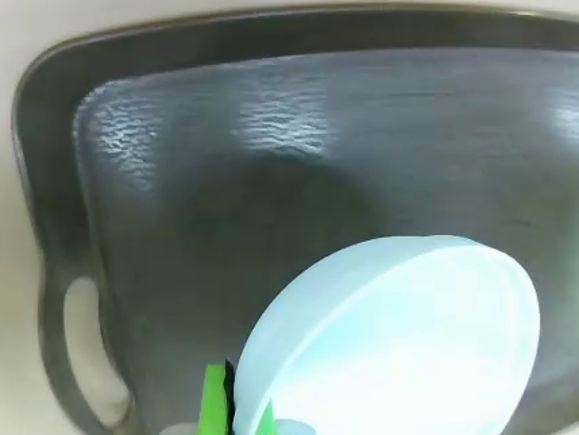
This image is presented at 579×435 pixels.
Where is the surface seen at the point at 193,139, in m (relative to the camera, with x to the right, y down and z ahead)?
(-0.042, -0.035, 0.212)

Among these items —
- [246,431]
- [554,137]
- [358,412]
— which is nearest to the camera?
[246,431]

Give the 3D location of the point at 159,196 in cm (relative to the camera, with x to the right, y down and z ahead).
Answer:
(-5.8, -1.0, 21.6)

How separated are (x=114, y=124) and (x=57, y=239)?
56mm

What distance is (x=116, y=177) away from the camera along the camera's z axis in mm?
209

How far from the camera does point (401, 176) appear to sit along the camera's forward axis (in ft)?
0.789

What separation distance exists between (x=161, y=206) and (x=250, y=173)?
43 mm

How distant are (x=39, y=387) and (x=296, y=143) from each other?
0.189m

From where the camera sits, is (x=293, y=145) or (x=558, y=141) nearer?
(x=293, y=145)

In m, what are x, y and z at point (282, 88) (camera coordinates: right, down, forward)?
(-0.003, -0.058, 0.214)

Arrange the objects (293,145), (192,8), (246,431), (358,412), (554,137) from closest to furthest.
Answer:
1. (246,431)
2. (358,412)
3. (192,8)
4. (293,145)
5. (554,137)

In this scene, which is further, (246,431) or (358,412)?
(358,412)

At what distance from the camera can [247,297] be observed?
24.0 cm

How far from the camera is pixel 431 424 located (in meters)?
0.181

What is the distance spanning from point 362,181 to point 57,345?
162mm

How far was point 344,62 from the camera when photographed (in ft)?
0.713

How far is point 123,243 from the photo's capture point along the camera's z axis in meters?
0.219

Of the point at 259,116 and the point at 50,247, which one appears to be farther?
the point at 259,116

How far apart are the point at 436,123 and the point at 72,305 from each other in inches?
7.98

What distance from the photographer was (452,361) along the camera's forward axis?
0.175 m

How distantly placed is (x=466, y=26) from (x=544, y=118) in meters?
0.081

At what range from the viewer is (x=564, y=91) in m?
0.249

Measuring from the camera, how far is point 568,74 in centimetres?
24.7
